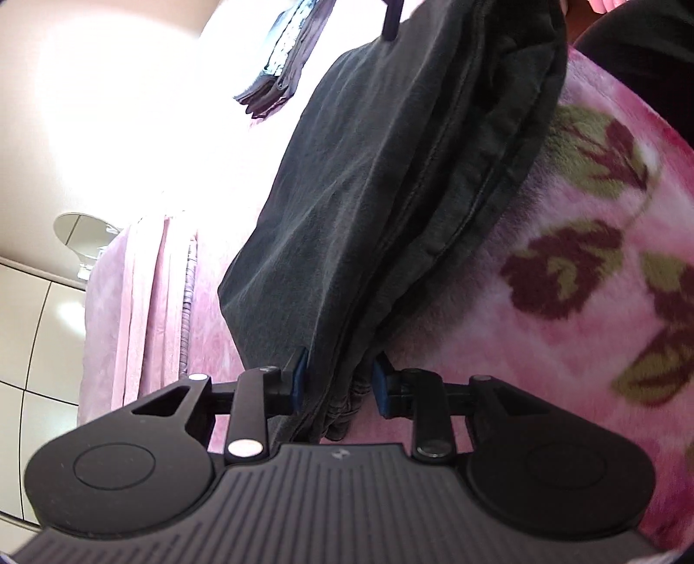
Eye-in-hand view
From where the picture was taken, the spot at (288, 457) is about 2.4 in away.
The distance separating the spot at (288, 457) and the spot at (103, 378) is roughly 28.4 in.
The camera sees the spot at (255, 168) at a depth of 21.8 in.
